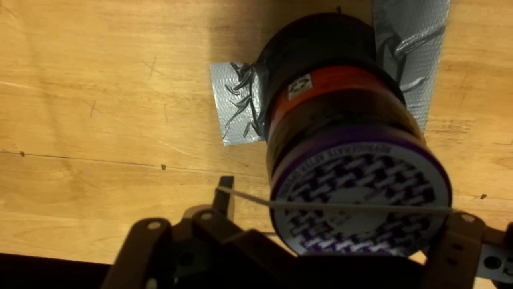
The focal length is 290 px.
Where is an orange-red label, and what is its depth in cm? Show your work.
Location: (328, 79)
Edges: (273, 108), (376, 77)
Apparent size = √((376 − 273)² + (108 − 77)²) = 108 px
Actual size ≈ 5.4 cm
Depth = focal length × actual size / apparent size = 290 × 5.4 / 108 = 14.5 cm
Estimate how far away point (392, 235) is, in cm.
12.2
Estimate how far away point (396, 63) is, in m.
0.209
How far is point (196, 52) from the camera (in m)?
0.218
